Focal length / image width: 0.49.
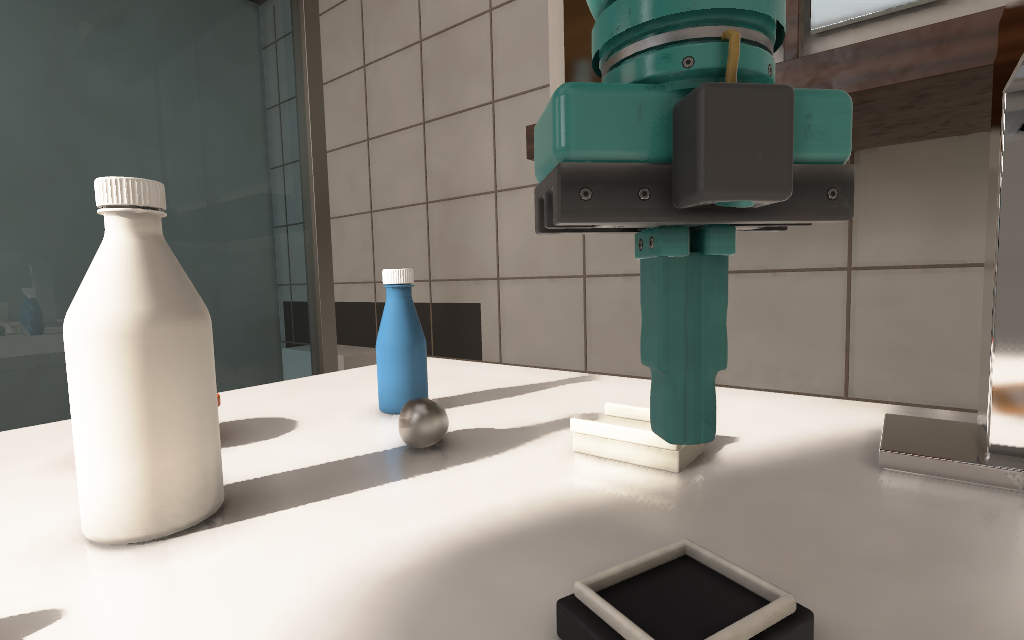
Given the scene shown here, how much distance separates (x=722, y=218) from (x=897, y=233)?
1441 mm

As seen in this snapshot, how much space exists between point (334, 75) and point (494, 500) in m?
2.840

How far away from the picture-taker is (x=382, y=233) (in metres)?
2.514

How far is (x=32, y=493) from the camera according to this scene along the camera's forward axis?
0.371m

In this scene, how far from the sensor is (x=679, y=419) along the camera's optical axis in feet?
0.649

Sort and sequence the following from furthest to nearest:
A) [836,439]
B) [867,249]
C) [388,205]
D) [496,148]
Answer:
[388,205] → [496,148] → [867,249] → [836,439]

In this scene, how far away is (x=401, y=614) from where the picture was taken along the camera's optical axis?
225mm

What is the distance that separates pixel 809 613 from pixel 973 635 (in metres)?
0.071

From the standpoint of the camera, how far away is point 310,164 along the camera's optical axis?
4.923 feet

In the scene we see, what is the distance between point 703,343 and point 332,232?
2.815m

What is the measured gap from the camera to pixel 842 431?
18.29 inches

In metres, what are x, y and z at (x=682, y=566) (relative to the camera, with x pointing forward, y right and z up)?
(0.228, 0.076, -0.110)

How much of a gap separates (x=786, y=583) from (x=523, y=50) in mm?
2041

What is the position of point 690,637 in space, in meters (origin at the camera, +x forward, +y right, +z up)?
(0.183, 0.064, -0.113)

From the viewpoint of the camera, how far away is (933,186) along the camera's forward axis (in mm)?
1244

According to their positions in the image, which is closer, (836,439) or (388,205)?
(836,439)

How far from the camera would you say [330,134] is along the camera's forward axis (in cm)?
270.9

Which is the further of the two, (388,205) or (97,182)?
(388,205)

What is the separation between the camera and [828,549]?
0.880ft

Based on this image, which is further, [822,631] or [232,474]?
[232,474]

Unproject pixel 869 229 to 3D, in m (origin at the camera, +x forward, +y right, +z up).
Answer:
(1.328, 0.926, 0.234)

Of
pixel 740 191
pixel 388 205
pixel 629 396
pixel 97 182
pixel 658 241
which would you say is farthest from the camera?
pixel 388 205

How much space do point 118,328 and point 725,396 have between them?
1.900 ft
